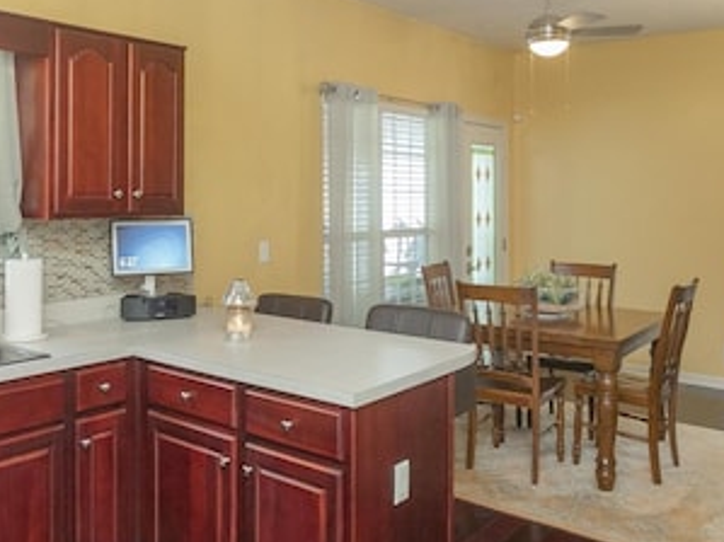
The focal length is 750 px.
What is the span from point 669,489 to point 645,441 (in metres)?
0.73

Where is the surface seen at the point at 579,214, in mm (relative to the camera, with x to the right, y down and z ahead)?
(1798, -512, 6602)

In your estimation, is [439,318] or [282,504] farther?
[439,318]

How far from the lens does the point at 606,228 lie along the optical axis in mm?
6489

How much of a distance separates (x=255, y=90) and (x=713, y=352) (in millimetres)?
4138

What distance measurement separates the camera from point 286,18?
4.19 metres

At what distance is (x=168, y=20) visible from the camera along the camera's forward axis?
3479mm

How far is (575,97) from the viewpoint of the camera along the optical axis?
21.4 feet

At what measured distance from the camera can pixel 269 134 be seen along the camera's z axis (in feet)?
13.6

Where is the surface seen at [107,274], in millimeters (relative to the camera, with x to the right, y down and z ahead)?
(-1164, 14, 3292)

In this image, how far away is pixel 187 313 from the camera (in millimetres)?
3342

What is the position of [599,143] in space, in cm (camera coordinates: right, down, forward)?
(193, -108, 645)

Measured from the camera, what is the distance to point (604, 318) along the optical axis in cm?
442

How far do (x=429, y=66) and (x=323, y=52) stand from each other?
1300mm

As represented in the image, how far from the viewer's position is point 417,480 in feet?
8.31

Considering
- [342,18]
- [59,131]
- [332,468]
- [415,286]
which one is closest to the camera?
[332,468]

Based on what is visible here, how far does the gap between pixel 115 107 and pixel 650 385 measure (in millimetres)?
2945

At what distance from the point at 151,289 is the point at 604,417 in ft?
7.48

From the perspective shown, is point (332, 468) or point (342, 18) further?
point (342, 18)

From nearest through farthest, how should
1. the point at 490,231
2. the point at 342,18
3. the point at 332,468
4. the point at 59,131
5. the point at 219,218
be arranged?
the point at 332,468
the point at 59,131
the point at 219,218
the point at 342,18
the point at 490,231

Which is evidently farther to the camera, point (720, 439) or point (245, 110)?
point (720, 439)

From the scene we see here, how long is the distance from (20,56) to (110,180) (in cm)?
62

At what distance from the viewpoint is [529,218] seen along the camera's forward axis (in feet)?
22.5
